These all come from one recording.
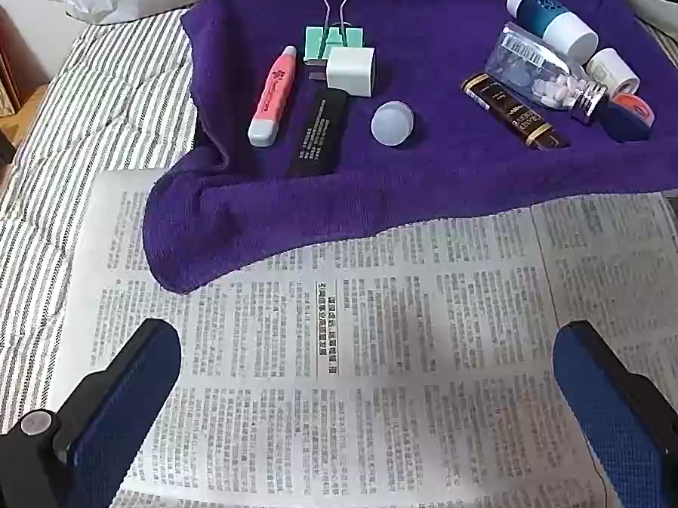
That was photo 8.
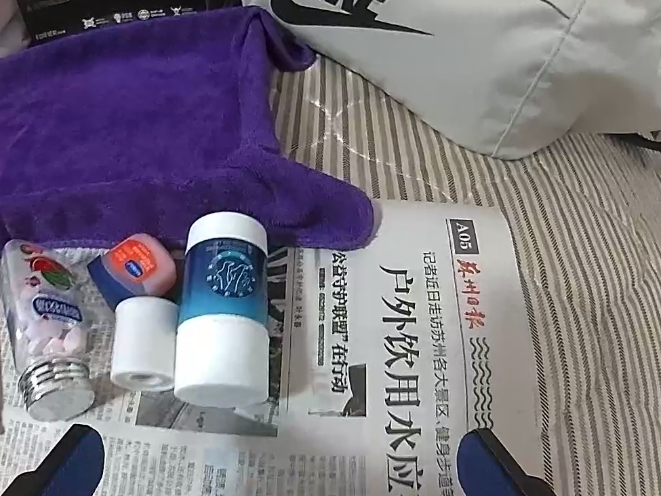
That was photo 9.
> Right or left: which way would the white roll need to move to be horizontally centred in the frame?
Right
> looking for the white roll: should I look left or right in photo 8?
Right
